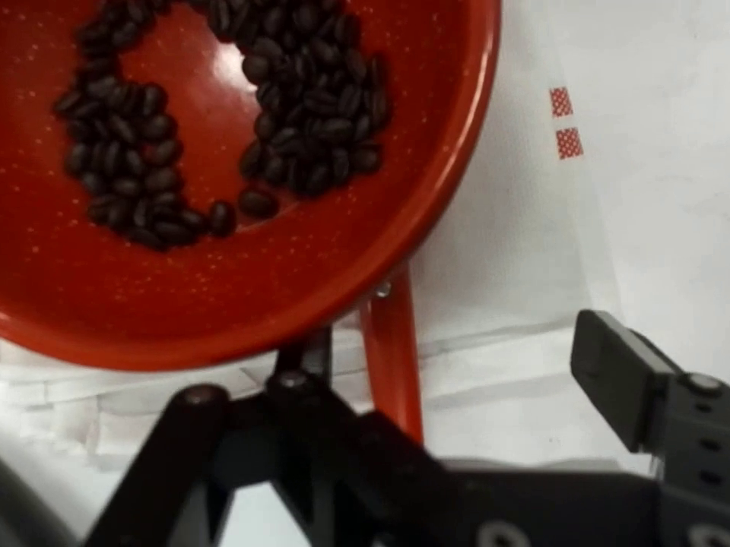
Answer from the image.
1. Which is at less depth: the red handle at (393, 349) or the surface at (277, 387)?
That would be the surface at (277, 387).
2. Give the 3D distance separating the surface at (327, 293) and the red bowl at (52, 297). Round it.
I get 8cm.
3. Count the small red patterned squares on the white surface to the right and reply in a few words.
Two squares
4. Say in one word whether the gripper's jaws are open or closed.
Open
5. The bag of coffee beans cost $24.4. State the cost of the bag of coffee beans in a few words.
$24.4
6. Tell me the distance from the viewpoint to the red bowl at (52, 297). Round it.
It's about 15cm away.
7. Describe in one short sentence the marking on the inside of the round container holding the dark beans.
It is speckled with small pale dots.
